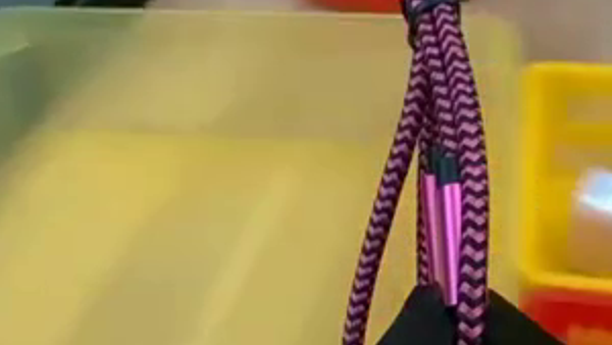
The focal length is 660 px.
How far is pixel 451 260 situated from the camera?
0.094m

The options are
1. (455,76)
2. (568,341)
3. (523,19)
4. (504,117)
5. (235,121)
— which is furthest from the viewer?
(523,19)

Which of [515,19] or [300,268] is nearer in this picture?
[300,268]

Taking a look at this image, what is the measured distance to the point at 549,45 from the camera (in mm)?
358

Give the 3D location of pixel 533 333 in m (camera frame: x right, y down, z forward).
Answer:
(0.029, 0.021, 0.081)

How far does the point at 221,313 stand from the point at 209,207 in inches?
2.32

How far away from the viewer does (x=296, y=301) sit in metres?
0.263

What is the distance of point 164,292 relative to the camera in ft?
0.904

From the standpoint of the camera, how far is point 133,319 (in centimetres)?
26.8

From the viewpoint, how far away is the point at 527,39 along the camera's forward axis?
1.198 feet

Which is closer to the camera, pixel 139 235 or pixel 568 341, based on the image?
pixel 568 341

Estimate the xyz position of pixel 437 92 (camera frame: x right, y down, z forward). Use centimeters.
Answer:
(2.0, -1.2, 10.1)

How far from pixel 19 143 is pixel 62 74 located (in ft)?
0.137

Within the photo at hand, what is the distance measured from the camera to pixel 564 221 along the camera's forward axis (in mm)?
260

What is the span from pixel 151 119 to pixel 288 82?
0.079 meters

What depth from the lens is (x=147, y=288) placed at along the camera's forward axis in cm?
27.9

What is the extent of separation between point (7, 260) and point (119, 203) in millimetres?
52

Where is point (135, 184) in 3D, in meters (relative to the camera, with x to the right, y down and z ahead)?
(-0.080, 0.006, 0.324)

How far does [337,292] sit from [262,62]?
113mm

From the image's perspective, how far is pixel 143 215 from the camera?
1.014ft

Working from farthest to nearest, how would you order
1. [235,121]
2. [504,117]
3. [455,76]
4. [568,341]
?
[235,121], [504,117], [568,341], [455,76]

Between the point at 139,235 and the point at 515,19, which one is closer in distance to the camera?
the point at 139,235

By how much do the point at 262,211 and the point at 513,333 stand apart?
224mm
